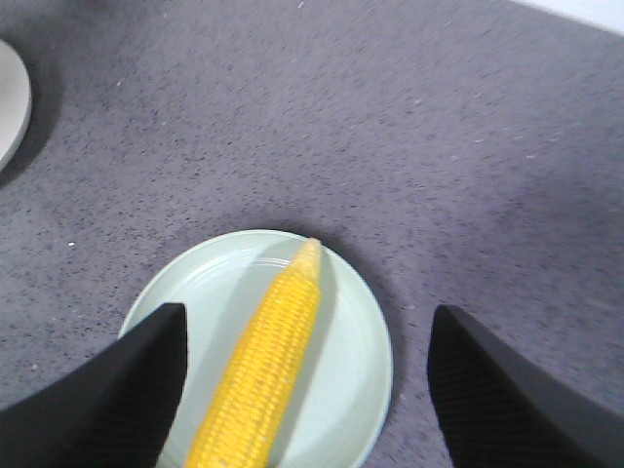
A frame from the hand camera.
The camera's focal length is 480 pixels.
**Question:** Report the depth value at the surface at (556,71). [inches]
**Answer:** It's about 17.3 in away.

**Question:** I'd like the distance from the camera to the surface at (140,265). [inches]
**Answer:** The depth is 15.5 in.

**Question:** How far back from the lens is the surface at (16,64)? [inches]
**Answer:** It's about 18.1 in away.

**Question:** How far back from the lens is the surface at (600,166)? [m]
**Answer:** Somewhere near 0.402 m.

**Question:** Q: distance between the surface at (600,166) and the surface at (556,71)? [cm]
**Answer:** About 10.0 cm apart.

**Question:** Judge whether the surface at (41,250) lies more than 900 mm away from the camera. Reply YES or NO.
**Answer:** NO

